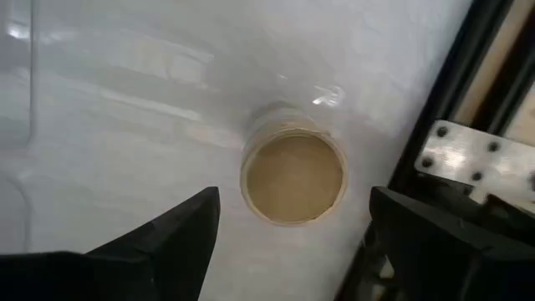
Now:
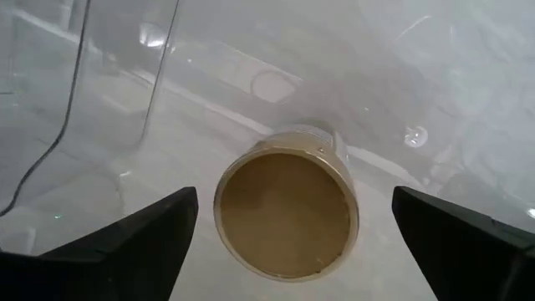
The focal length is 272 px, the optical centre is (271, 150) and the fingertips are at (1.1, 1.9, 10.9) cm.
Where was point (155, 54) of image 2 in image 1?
[25, 46]
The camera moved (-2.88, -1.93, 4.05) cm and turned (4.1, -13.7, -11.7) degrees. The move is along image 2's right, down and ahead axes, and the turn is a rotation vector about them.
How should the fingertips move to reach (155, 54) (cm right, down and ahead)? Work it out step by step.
In image 1: (25, 46)
Lens distortion: small, but the parallax is too slight for a reliable depth
Depth ≈ 21.8 cm
Right of the camera = (x - centre x) · depth / focal length = (155 - 271) · 21.8 / 272 = -9.3 cm
Down from the camera = (y - centre y) · depth / focal length = (54 - 150) · 21.8 / 272 = -7.7 cm
From the fingertips = (right, down, depth) - fingertips = (-9.3, -7.7, 21.8) - (1.1, 1.9, 10.9) = (-10.4, -9.6, 10.9) cm
Between the fingers? no
